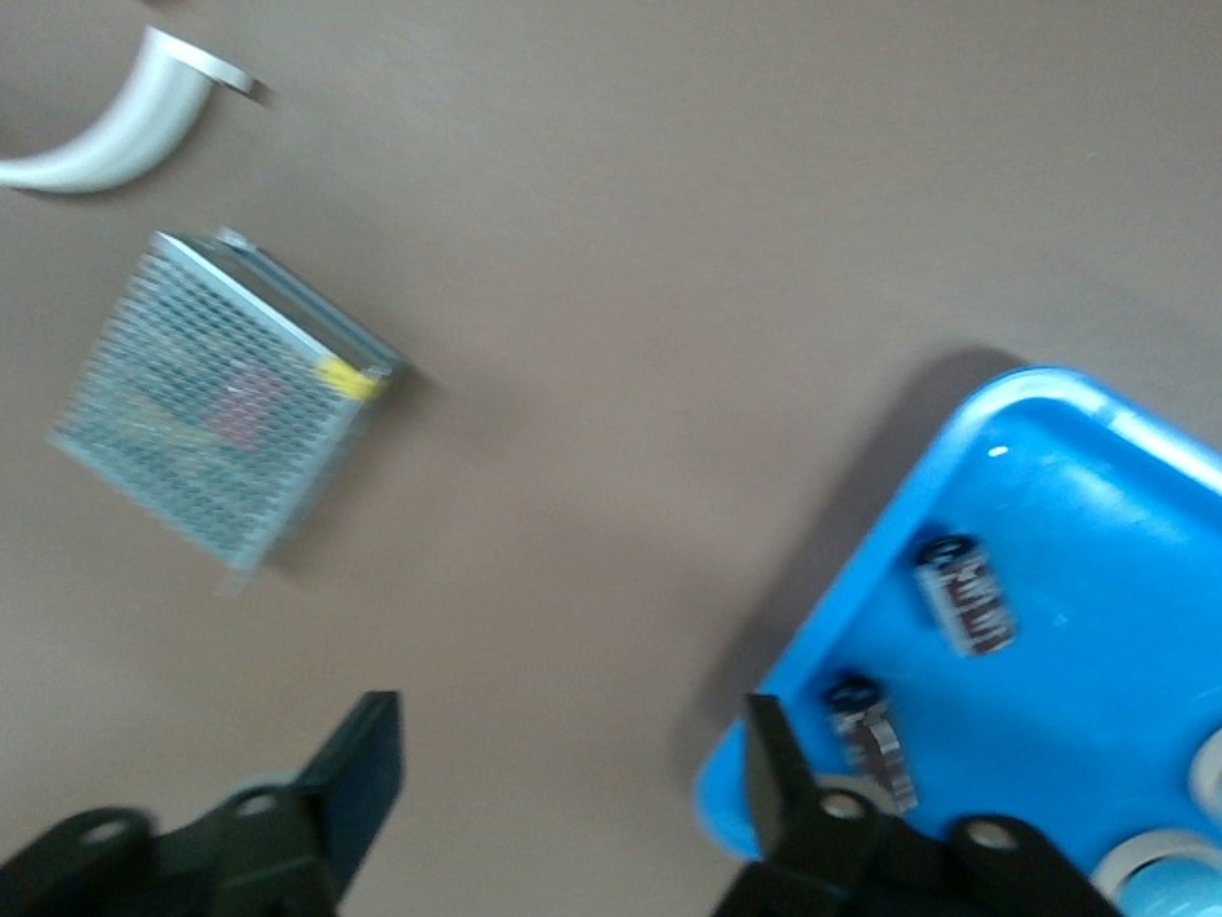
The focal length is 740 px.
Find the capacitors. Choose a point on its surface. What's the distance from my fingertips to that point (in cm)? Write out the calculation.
Where the fingertips would meet: pixel (570, 746), depth ≈ 16.4 cm
Capacitors: pixel (970, 593), depth ≈ 31.1 cm
Forward = object depth - fingertip depth = 31.1 - 16.4 = 14.7 cm
Right of the fingertips ≈ 16.0 cm
Down from the fingertips ≈ -0.9 cm
Total distance = √(forward² + right² + down²) = √(14.7² + 16.0² + (-0.9)²) = 21.7 cm
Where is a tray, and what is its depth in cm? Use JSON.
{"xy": [1070, 411], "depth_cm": 29.2}
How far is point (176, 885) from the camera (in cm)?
10.1
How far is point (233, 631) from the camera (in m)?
0.378
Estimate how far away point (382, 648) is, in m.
0.374
